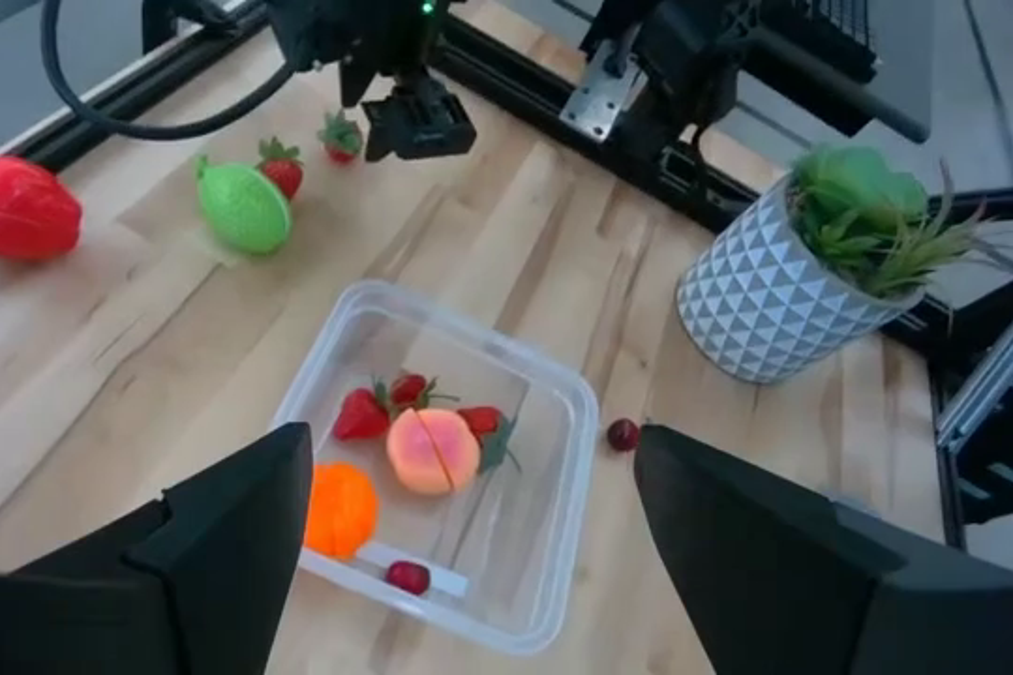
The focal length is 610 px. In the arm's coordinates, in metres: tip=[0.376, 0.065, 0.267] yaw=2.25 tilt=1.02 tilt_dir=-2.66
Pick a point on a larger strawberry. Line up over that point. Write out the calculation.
Larger strawberry: at (27, 212)
Spot straight below the gripper: (286, 670)
Gap right in the picture ≈ -0.188 m
Gap up in the picture ≈ 0.218 m
Picture right, in the arm's axes = (cos(yaw), sin(yaw)) = (cos(2.25), sin(2.25)) = (-0.628, 0.778)
Picture up, in the arm's axes = (-sin(yaw), cos(yaw)) = (-0.778, -0.628)
Move = gap right · picture right + gap up · picture up = -0.188 · (-0.628, 0.778) + 0.218 · (-0.778, -0.628) = (-0.052, -0.283) m
Target = tip + move = (0.376, 0.065) + (-0.052, -0.283) = (0.324, -0.218) m
Distance to move = √((-0.052)² + (-0.283)²) = 0.288 m
Lined up to begin with (within 0.02 m)? 0.288 ≥ 0.02, so no
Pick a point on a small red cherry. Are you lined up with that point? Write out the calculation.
Small red cherry: at (623, 434)
Spot straight below the gripper: (286, 670)
Gap right in the picture ≈ 0.214 m
Gap up in the picture ≈ 0.157 m
Picture right, in the arm's axes = (cos(yaw), sin(yaw)) = (cos(2.25), sin(2.25)) = (-0.628, 0.778)
Picture up, in the arm's axes = (-sin(yaw), cos(yaw)) = (-0.778, -0.628)
Move = gap right · picture right + gap up · picture up = 0.214 · (-0.628, 0.778) + 0.157 · (-0.778, -0.628) = (-0.257, 0.068) m
Target = tip + move = (0.376, 0.065) + (-0.257, 0.068) = (0.119, 0.133) m
Distance to move = √((-0.257)² + 0.068²) = 0.266 m
Lined up (within 0.02 m)? 0.266 ≥ 0.02, so no
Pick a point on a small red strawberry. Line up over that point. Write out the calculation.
Small red strawberry: at (364, 420)
Spot straight below the gripper: (286, 670)
Gap right in the picture ≈ 0.027 m
Gap up in the picture ≈ 0.137 m
Picture right, in the arm's axes = (cos(yaw), sin(yaw)) = (cos(2.25), sin(2.25)) = (-0.628, 0.778)
Picture up, in the arm's axes = (-sin(yaw), cos(yaw)) = (-0.778, -0.628)
Move = gap right · picture right + gap up · picture up = 0.027 · (-0.628, 0.778) + 0.137 · (-0.778, -0.628) = (-0.124, -0.065) m
Target = tip + move = (0.376, 0.065) + (-0.124, -0.065) = (0.252, 0.000) m
Distance to move = √((-0.124)² + (-0.065)²) = 0.140 m
Lined up to begin with (within 0.02 m)? 0.140 ≥ 0.02, so no
